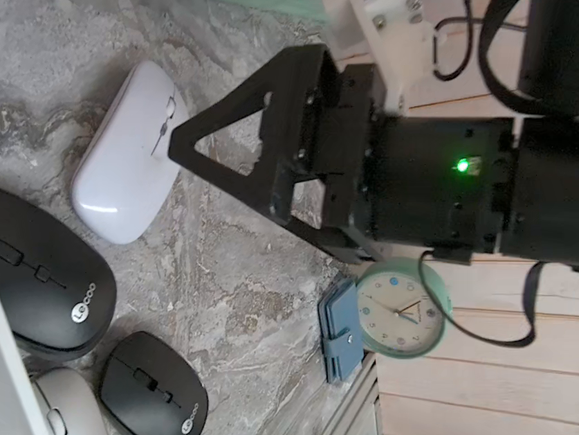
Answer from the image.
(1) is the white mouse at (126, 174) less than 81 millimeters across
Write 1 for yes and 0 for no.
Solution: 1
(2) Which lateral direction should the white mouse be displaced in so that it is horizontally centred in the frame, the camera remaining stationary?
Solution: Right
